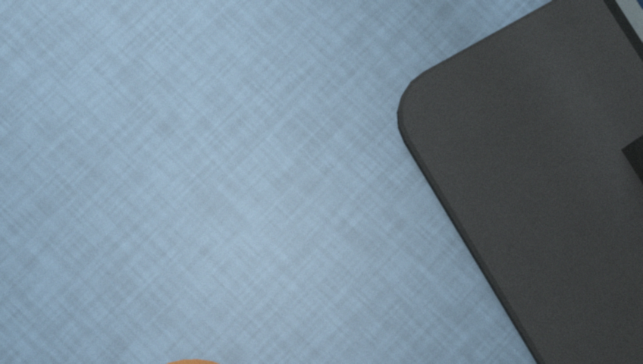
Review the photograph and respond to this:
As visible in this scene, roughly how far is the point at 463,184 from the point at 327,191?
0.067m

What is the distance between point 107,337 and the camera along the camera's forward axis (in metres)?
0.551

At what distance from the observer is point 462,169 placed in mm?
568

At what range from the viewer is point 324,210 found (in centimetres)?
57.0

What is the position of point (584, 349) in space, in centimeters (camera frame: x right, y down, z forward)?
(12.6, 8.0, 55.5)

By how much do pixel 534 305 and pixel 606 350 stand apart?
0.133 ft

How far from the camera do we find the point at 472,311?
1.853ft

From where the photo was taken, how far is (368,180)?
0.574 meters

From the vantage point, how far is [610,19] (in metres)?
0.587

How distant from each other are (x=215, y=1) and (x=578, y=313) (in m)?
0.236

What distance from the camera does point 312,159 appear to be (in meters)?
0.574

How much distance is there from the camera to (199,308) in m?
0.557

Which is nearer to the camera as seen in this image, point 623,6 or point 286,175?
point 623,6

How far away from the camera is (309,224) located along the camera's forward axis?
1.863 ft

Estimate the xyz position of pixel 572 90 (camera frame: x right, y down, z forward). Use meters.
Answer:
(0.125, -0.045, 0.579)

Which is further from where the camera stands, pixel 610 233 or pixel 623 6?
pixel 610 233

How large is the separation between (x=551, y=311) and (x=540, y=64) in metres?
0.123

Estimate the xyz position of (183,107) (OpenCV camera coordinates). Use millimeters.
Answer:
(-68, -37, 575)

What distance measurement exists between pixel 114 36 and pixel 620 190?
10.29 inches

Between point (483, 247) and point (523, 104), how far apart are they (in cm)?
7.5
